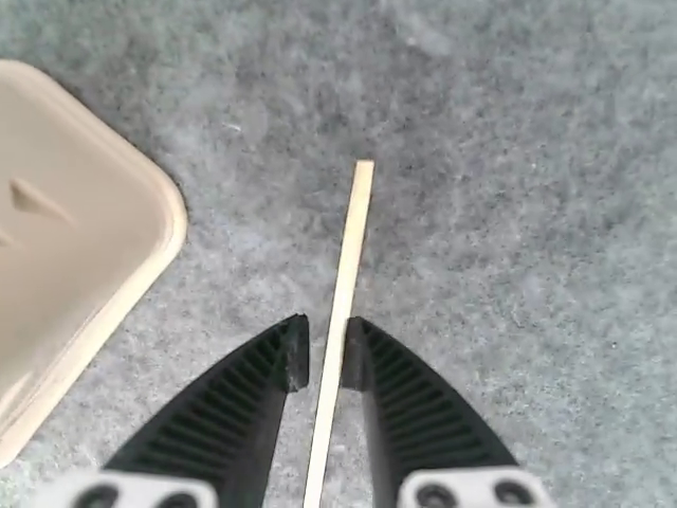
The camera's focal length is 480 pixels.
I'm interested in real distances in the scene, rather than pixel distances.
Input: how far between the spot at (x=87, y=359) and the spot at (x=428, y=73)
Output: about 0.139 metres
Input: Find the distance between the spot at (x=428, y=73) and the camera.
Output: about 0.125 metres
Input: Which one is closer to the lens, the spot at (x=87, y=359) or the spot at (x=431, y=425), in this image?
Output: the spot at (x=431, y=425)
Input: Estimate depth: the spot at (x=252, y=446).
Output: about 0.088 metres
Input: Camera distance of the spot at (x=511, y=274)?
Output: about 0.140 metres
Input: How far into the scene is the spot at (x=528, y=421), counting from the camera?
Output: about 0.156 metres
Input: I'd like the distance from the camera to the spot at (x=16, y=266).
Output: about 0.082 metres
